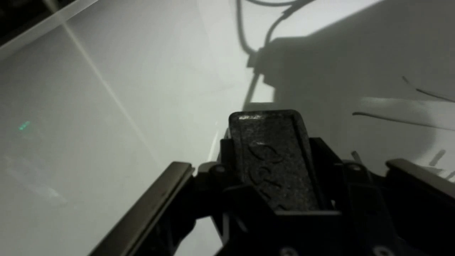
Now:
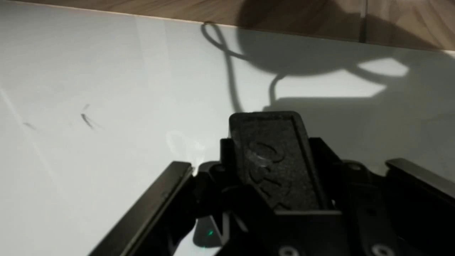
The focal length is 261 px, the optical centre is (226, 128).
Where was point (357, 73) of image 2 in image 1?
out of view
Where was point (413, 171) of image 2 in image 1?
on the gripper
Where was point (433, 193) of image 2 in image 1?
on the gripper
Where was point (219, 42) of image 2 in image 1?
out of view
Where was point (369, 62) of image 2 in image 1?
out of view
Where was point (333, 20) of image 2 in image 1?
out of view
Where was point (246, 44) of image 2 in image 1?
out of view
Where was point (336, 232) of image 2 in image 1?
on the gripper
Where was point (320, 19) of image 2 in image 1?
out of view
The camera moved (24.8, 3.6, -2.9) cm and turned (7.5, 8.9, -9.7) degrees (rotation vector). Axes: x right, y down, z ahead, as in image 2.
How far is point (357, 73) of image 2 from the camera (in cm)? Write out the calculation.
Match in image 1: out of view, so can't triangulate
Depth ≈ 36.7 cm
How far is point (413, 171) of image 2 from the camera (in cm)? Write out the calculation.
Match in image 1: it moves with the camera, so can't triangulate
Depth ≈ 12.2 cm
